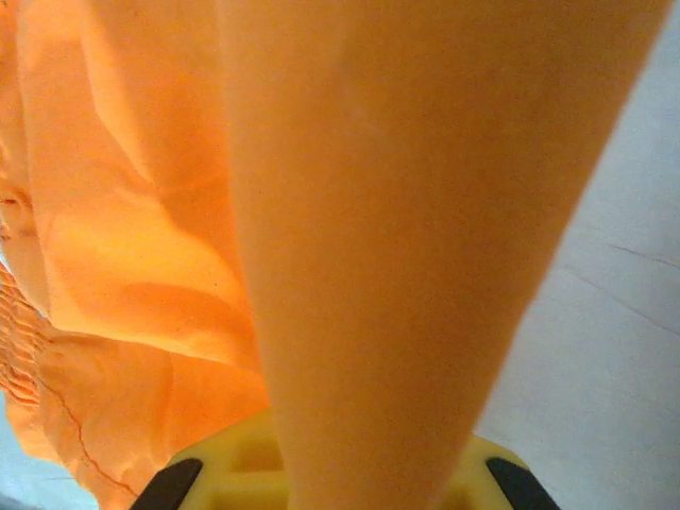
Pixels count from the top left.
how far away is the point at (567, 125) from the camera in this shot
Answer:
15.5 cm
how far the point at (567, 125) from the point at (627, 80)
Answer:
2.4 cm
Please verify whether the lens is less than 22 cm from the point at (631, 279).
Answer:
yes
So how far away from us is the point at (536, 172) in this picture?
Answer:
15.8 cm
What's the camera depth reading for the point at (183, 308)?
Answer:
13.7 cm
